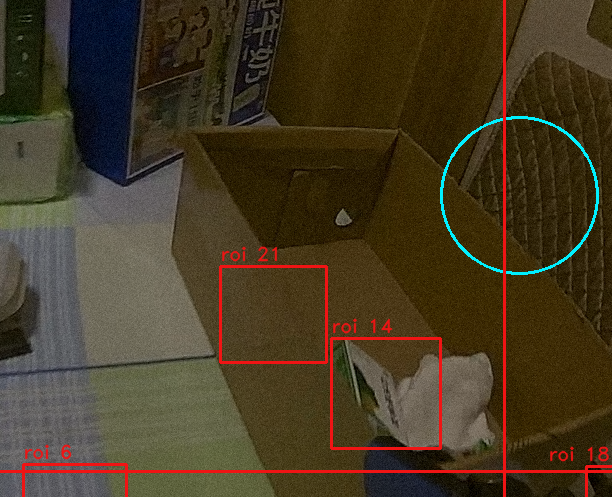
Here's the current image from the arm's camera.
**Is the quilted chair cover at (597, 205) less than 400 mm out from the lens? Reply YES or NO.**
NO

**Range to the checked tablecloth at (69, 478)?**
350 mm

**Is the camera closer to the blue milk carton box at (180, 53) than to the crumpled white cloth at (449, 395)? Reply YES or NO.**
NO

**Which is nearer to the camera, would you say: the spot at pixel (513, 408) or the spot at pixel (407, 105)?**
the spot at pixel (513, 408)

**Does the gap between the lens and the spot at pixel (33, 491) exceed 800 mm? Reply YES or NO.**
NO

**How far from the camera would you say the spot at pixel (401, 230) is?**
595 mm

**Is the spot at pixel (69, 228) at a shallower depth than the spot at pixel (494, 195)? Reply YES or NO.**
YES

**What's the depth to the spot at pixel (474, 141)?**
1118 mm

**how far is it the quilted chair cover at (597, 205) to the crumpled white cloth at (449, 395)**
545 mm

